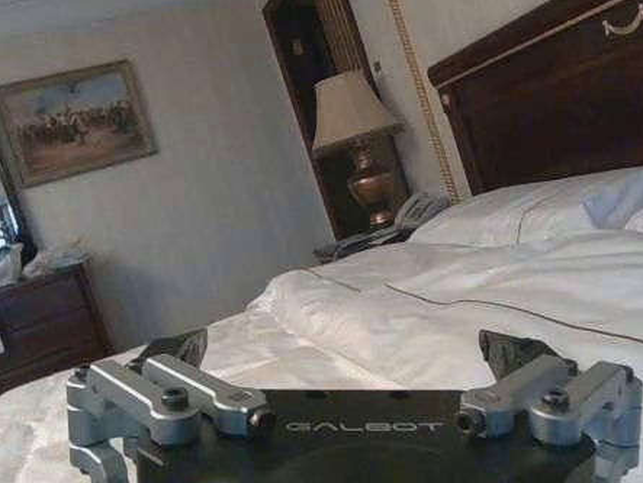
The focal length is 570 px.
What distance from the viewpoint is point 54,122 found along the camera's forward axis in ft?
11.087

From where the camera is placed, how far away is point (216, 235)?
3.724 m

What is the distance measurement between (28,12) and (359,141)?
7.516 feet

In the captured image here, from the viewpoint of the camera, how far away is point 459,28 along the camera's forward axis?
2.065 metres

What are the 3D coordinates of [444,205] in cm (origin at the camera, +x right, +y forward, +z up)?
(51.2, 236.4, 15.2)

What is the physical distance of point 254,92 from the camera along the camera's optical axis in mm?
3816

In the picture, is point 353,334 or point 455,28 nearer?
point 353,334

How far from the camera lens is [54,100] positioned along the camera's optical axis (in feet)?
11.085

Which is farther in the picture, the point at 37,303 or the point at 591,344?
the point at 37,303

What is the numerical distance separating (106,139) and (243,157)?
34.11 inches

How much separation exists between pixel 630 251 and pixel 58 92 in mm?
3423

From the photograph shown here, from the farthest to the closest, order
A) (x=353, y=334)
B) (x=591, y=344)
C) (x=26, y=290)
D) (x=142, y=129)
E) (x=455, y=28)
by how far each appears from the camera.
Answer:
(x=142, y=129) → (x=26, y=290) → (x=455, y=28) → (x=353, y=334) → (x=591, y=344)

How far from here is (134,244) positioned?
354.7 cm

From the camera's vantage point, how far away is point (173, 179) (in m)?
3.629

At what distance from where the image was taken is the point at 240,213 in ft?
12.397

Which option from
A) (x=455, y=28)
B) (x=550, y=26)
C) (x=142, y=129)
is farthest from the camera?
(x=142, y=129)

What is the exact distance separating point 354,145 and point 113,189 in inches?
66.42

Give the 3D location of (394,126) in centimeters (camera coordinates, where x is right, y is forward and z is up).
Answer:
(32.6, 254.1, 51.7)

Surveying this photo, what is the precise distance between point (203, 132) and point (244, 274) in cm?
97.5

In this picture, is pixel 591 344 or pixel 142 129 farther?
pixel 142 129

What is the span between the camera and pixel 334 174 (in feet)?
12.457

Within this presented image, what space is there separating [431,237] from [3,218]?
2.637 meters

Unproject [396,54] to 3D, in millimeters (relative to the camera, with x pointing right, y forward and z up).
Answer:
(337, 2501, 837)
